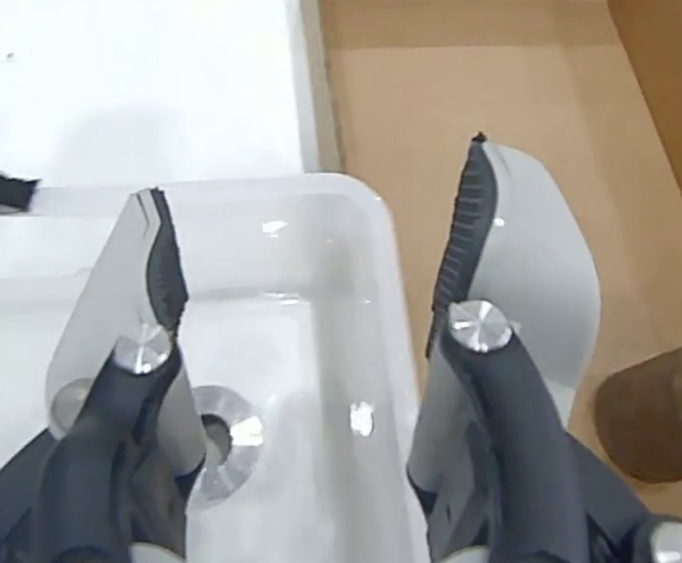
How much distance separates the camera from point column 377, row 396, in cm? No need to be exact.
21 centimetres
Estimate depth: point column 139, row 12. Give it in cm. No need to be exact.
33 centimetres
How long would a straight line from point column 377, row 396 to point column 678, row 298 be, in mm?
199 millimetres
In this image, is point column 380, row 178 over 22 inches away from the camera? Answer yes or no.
No
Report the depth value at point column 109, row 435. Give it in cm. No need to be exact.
8 centimetres
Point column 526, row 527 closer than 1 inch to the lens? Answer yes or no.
No
